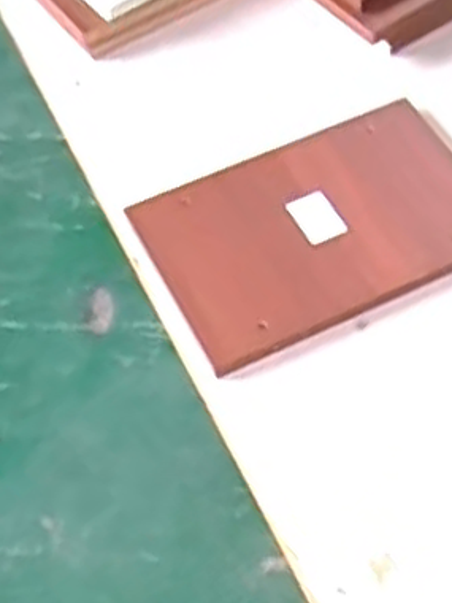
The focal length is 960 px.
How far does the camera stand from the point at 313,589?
785 millimetres

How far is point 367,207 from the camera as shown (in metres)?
1.003

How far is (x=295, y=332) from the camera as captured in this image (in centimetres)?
93.0

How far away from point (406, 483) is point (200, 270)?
29.7 centimetres

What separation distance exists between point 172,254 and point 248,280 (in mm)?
87

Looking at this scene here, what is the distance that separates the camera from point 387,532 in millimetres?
815

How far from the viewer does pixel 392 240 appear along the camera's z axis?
3.210 feet

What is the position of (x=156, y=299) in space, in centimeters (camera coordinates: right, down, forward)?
(-6.8, -0.1, 96.6)

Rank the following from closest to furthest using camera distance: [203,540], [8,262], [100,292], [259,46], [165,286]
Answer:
1. [165,286]
2. [259,46]
3. [203,540]
4. [100,292]
5. [8,262]

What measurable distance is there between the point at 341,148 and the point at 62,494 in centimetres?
88.2

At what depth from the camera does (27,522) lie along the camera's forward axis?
1.636 m

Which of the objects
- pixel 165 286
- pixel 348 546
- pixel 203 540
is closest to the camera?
pixel 348 546

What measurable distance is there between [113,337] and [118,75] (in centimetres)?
66.8

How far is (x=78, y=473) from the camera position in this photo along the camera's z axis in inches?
65.93

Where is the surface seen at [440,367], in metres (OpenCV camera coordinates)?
(0.206, 0.063, 0.907)

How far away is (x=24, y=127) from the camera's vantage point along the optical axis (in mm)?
2117

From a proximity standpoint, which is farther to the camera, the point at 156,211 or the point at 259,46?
the point at 259,46

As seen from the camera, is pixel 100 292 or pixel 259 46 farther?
pixel 100 292

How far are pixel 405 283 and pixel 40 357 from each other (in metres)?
0.969

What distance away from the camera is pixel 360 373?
35.78 inches

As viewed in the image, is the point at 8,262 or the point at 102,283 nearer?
the point at 102,283

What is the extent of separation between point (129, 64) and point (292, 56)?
0.196 m

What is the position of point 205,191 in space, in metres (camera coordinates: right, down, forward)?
(-0.020, -0.115, 1.037)
